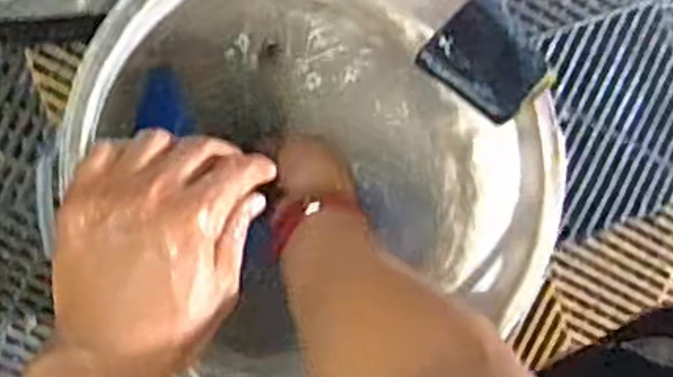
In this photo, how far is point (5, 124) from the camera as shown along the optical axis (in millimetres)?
758

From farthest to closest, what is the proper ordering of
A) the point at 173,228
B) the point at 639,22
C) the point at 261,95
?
1. the point at 639,22
2. the point at 261,95
3. the point at 173,228

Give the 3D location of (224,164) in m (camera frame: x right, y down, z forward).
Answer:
(-0.060, -0.013, 0.472)

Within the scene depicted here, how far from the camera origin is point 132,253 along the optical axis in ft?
1.435

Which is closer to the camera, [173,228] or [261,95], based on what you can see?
[173,228]

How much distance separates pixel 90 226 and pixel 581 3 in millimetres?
609

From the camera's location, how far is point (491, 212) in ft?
2.061

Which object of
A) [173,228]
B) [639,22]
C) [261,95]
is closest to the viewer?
[173,228]

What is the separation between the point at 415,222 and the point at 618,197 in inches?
12.10

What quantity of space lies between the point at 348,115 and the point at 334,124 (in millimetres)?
14

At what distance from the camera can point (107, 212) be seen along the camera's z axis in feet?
1.447

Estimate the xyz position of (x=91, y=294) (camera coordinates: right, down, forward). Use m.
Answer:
(-0.124, 0.054, 0.439)

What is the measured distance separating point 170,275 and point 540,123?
10.05 inches

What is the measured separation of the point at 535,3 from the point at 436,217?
29.5 centimetres

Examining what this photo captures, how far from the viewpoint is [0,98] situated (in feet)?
2.483

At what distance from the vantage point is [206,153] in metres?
0.476

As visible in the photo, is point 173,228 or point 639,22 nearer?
point 173,228

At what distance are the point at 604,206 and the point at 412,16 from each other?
385 millimetres

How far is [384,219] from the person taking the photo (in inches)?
27.31

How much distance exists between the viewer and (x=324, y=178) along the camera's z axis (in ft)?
2.113

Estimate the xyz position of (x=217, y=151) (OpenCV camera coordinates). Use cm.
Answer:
(-6.5, -2.0, 48.4)

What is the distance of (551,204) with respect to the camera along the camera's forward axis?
550 millimetres
